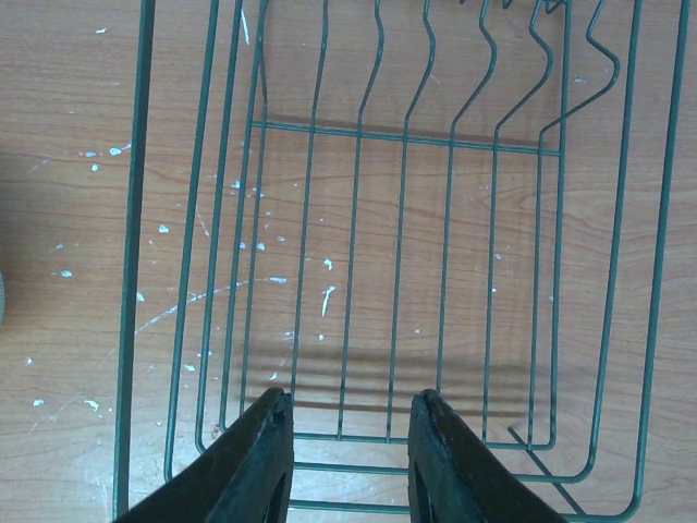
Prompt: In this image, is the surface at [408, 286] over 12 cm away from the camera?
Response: Yes

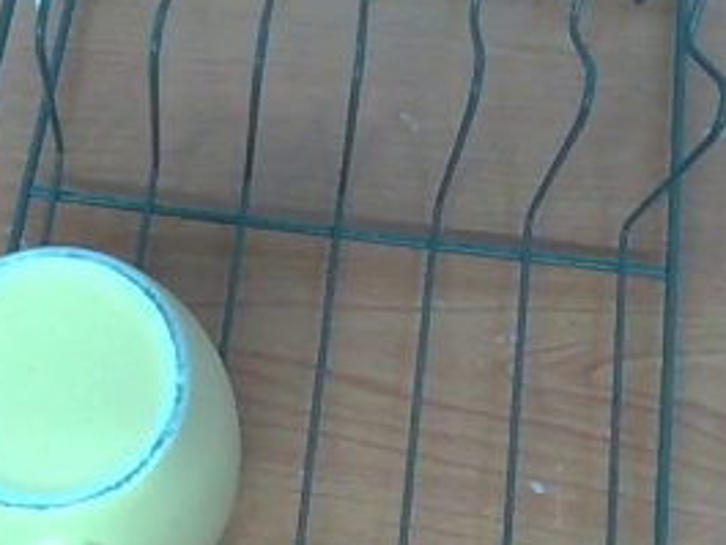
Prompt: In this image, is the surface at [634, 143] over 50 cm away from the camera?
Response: No

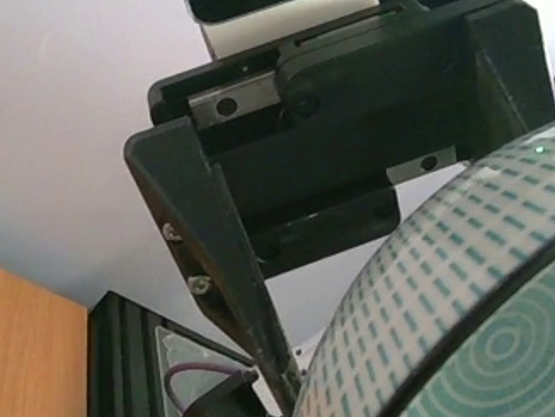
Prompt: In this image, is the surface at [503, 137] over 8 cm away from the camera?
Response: Yes

